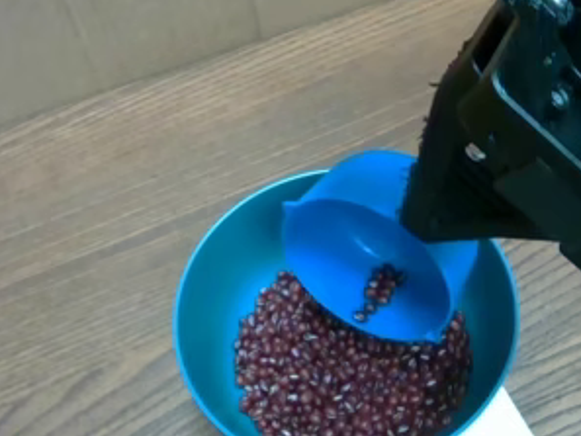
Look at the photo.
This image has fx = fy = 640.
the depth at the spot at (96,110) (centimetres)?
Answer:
56.8 centimetres
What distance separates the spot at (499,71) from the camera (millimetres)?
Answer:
134 millimetres
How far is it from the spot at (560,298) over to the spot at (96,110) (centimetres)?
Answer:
40.5 centimetres
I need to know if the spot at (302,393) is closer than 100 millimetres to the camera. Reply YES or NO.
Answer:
NO
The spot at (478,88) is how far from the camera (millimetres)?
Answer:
136 millimetres
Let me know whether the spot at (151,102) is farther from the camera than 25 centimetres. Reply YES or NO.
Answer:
YES
